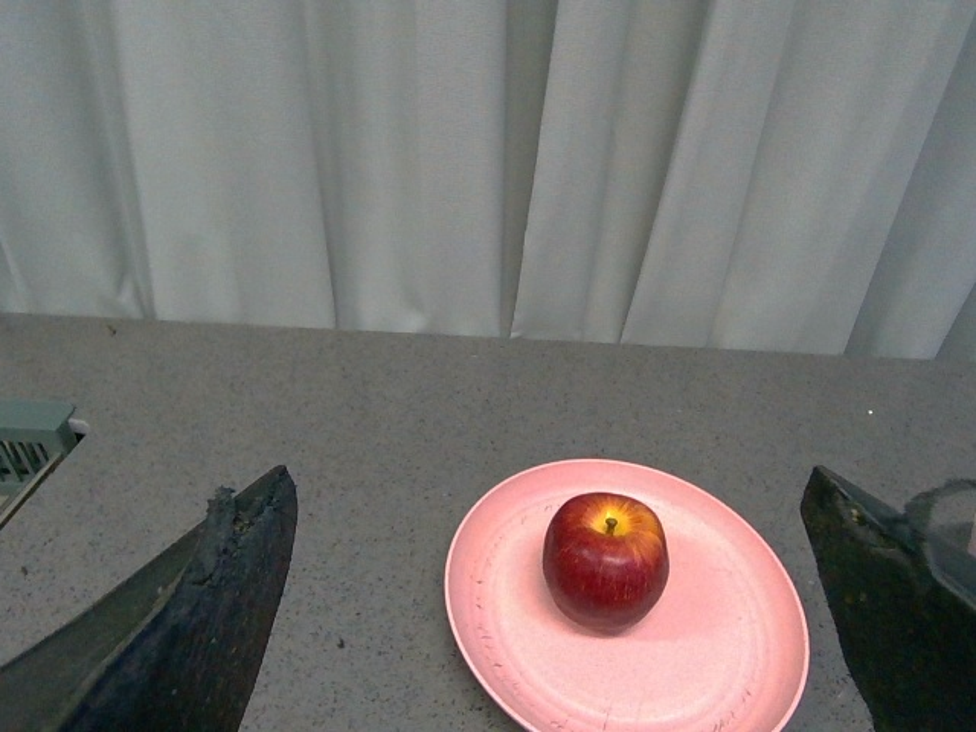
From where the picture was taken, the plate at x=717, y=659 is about 37.3 centimetres away.
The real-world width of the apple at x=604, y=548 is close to 7.5 centimetres.
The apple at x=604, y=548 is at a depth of 35.2 centimetres.
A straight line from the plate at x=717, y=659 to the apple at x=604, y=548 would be 10.8 centimetres long.
